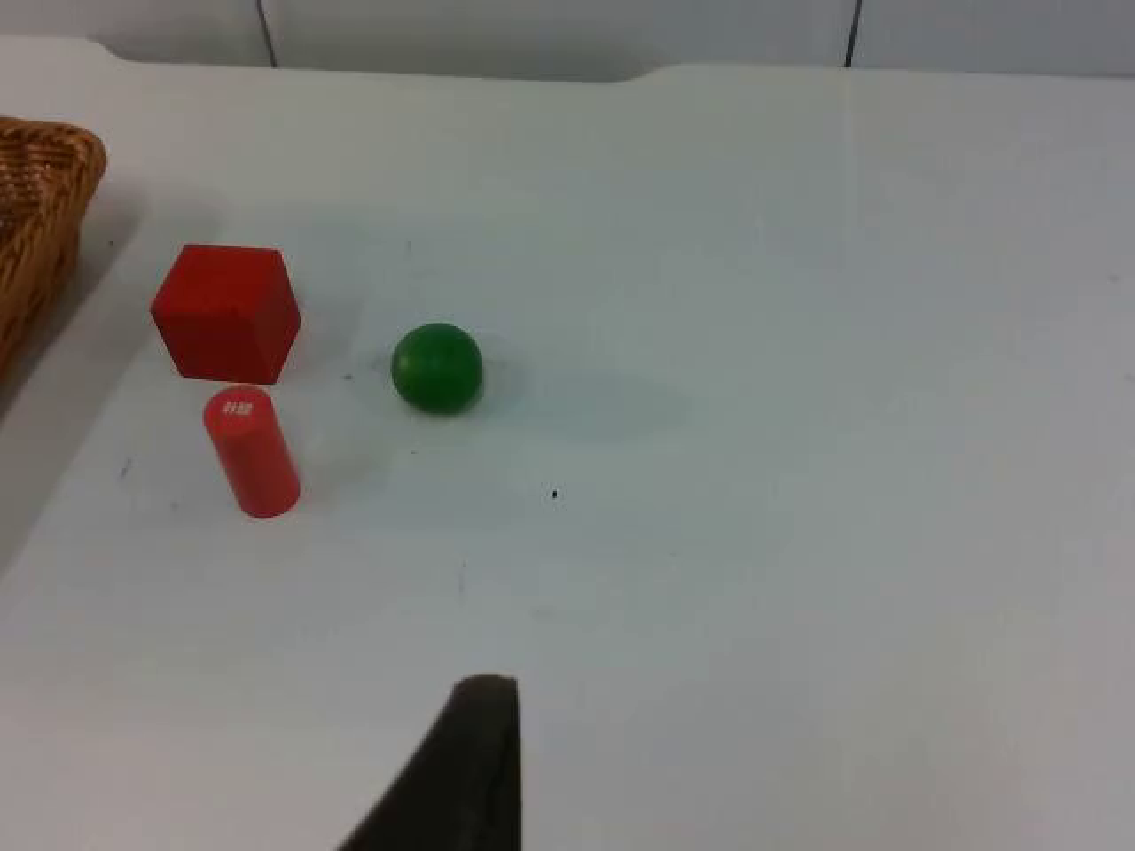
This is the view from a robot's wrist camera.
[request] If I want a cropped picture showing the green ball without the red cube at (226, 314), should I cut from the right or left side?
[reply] left
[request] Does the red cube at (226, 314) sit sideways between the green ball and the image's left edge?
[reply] yes
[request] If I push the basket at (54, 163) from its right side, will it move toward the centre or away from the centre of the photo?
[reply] away from the centre
